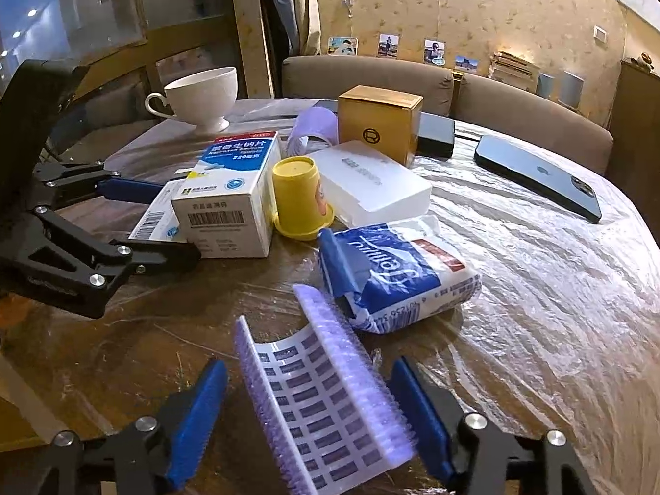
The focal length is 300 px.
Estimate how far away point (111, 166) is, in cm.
29.4
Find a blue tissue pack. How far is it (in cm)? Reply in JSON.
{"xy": [400, 273], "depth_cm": 12.1}
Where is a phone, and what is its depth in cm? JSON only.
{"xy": [542, 175], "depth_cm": 21.2}
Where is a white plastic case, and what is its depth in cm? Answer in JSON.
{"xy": [369, 180], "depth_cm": 17.2}
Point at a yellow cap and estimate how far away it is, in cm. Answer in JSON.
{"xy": [298, 194], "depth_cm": 15.6}
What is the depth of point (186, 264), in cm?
15.9
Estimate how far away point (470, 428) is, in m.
0.067
